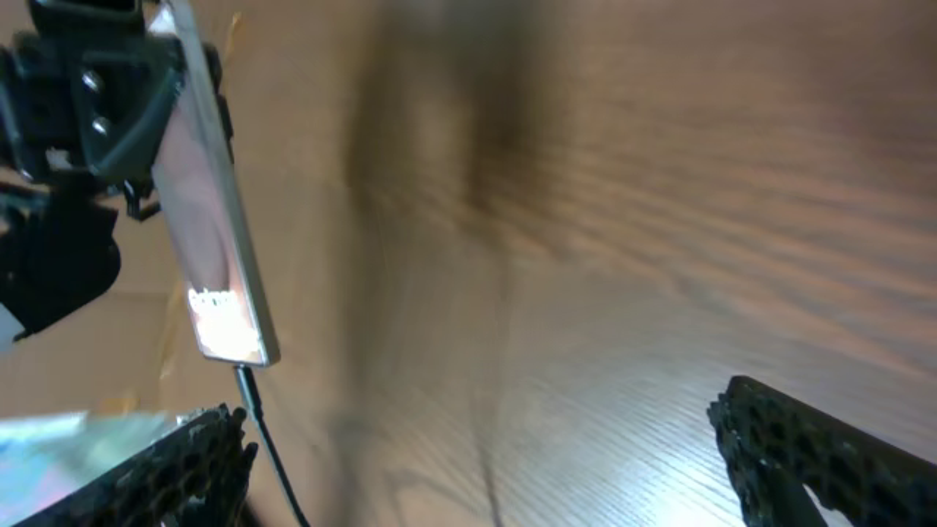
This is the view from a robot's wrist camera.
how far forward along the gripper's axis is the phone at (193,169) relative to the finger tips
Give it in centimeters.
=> approx. 13.1 cm
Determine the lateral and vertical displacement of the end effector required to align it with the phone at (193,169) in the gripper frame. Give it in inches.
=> left by 4.7 in / up by 0.9 in
